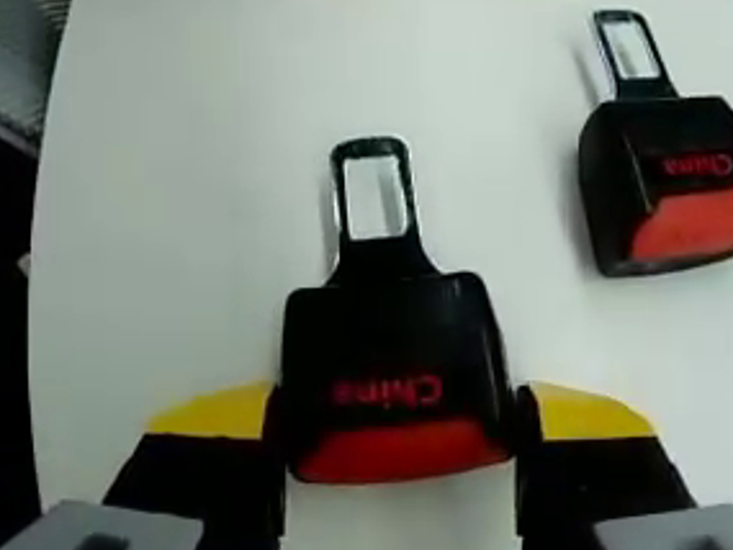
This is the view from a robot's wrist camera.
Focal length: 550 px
The spot at <443, 39> sits 18cm from the camera.
Of the spot at <333, 134> and the spot at <623, 119>, the more distant from the viewpoint is the spot at <333, 134>.
Ranking the spot at <569, 307> and the spot at <428, 52> by depth, the farther comes out as the spot at <428, 52>.
